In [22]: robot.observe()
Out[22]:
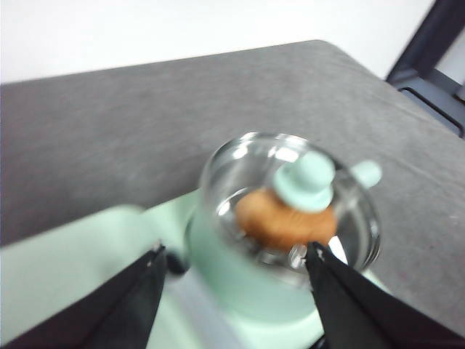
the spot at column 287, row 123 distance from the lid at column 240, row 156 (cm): 30.8
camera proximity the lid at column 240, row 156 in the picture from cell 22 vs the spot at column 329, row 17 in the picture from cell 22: lid at column 240, row 156 in the picture from cell 22
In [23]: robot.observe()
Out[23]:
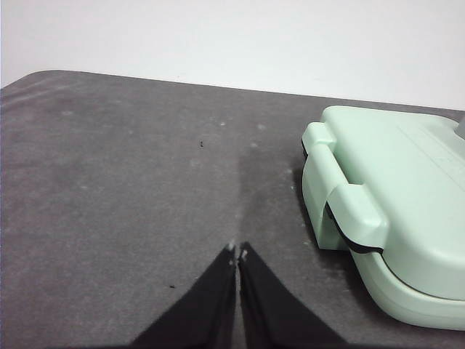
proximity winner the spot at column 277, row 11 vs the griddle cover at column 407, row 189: griddle cover at column 407, row 189
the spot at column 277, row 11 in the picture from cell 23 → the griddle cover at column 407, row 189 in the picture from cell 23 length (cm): 50.8
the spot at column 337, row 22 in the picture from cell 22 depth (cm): 90.1
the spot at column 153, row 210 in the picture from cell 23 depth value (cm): 32.9
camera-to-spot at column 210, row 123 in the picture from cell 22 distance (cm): 53.9
